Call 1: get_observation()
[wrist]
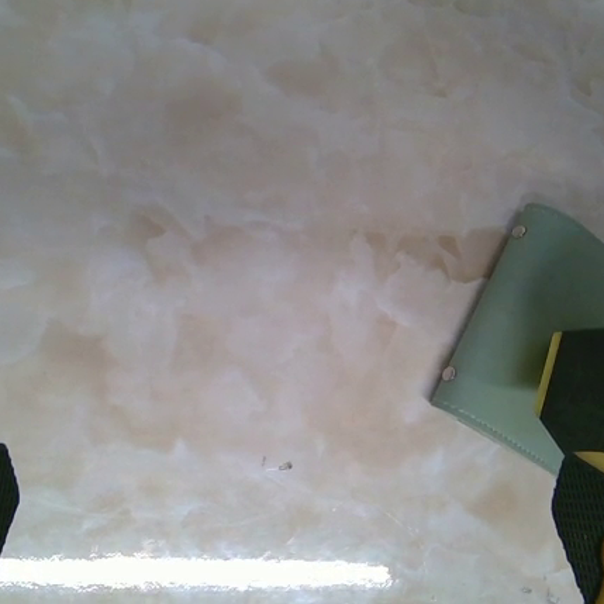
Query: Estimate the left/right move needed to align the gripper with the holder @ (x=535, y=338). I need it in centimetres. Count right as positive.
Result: 11.2
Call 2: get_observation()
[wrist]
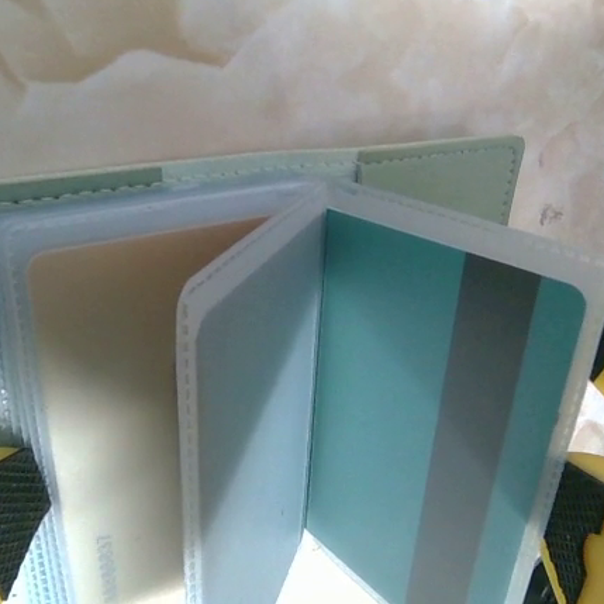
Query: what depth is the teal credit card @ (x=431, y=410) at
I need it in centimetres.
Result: 10.3
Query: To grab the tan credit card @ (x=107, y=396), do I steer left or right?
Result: left
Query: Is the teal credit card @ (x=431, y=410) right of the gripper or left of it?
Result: right
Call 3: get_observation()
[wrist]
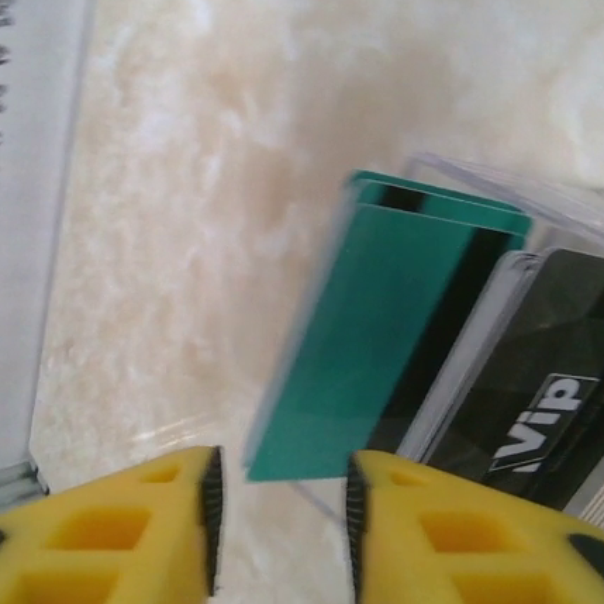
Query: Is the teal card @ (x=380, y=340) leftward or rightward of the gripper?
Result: right
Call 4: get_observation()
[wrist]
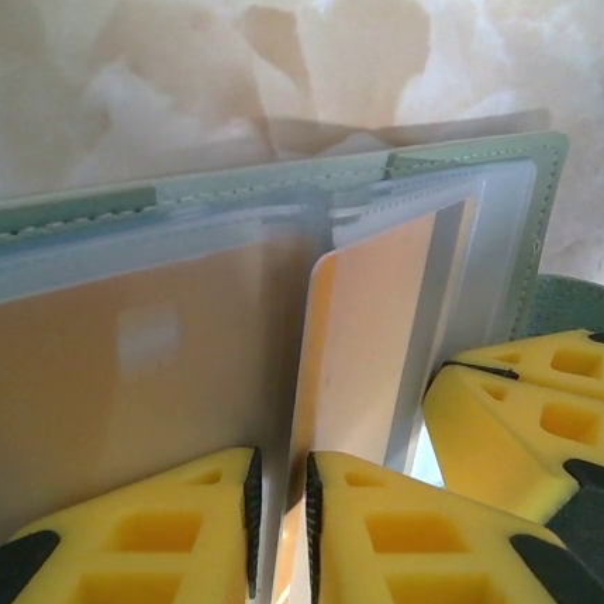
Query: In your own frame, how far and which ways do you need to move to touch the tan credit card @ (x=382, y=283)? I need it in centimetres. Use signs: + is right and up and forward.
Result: [1.7, 2.6, 2.1]
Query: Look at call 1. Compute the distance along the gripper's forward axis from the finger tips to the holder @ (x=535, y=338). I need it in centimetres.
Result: 14.0
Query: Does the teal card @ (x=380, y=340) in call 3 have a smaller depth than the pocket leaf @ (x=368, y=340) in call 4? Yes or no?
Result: No.
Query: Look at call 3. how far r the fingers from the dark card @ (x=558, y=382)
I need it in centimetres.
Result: 6.9
